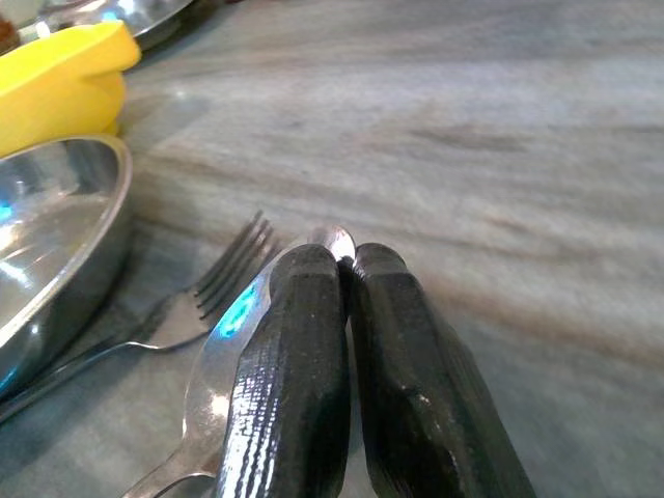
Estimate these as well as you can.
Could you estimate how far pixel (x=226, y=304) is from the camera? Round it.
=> 0.14 meters
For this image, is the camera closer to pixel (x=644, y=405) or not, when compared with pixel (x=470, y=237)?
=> yes
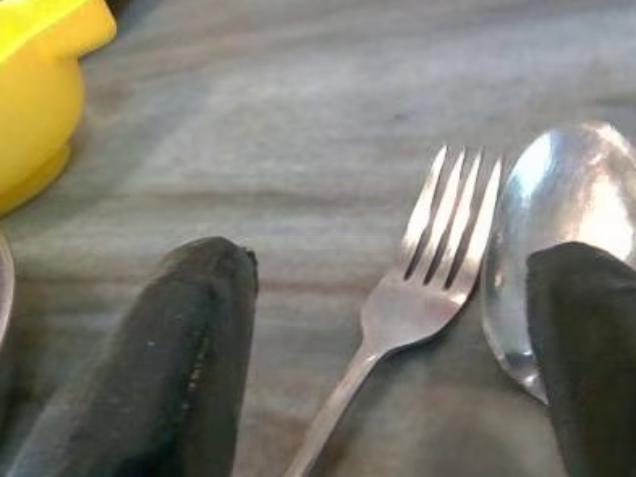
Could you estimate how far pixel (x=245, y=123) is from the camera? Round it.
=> 0.25 meters
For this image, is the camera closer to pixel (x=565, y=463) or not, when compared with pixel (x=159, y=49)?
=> yes
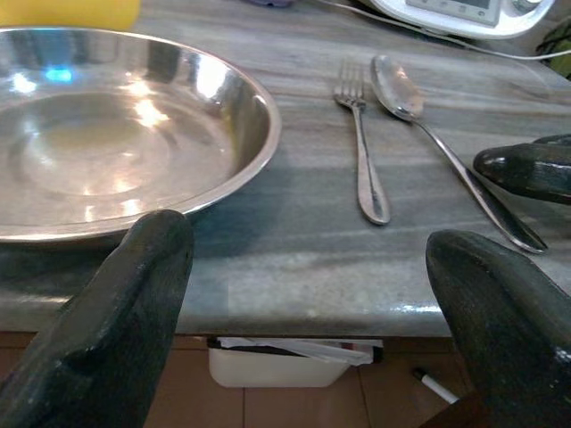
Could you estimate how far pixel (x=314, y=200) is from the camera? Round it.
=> 0.18 meters
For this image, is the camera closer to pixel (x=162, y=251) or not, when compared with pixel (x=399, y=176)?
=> yes
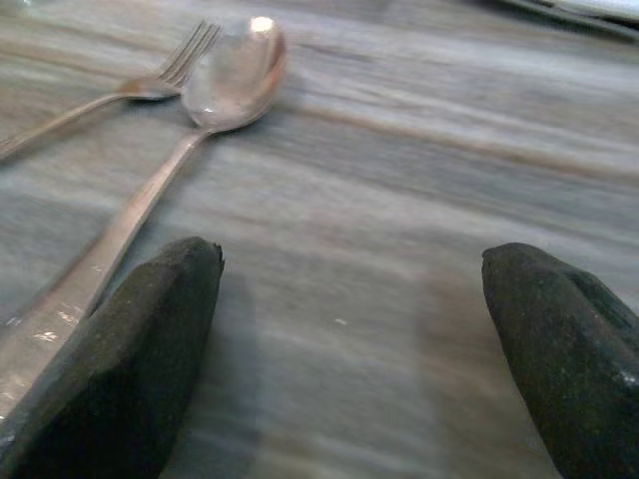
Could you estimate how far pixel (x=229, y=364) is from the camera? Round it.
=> 0.09 meters
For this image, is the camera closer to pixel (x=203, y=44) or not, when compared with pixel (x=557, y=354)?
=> no
